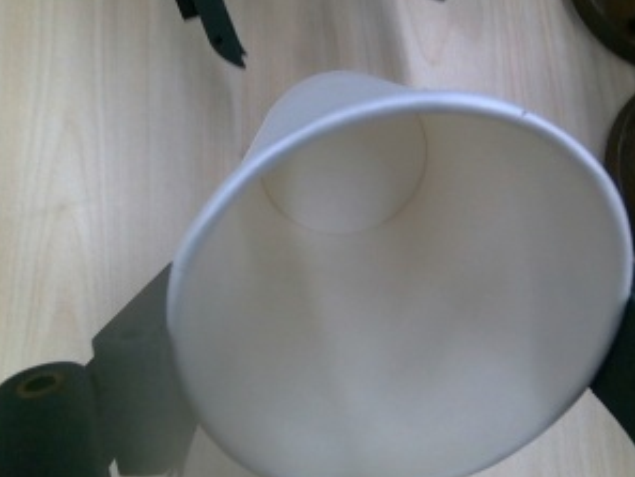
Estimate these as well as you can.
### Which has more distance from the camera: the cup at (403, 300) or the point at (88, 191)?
the point at (88, 191)

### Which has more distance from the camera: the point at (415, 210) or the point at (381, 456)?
the point at (415, 210)

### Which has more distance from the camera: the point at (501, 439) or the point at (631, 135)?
the point at (631, 135)

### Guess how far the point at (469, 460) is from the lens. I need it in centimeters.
~8.3 centimetres

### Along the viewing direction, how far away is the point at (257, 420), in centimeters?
~8.1 centimetres

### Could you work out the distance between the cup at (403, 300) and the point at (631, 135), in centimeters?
~13.9 centimetres

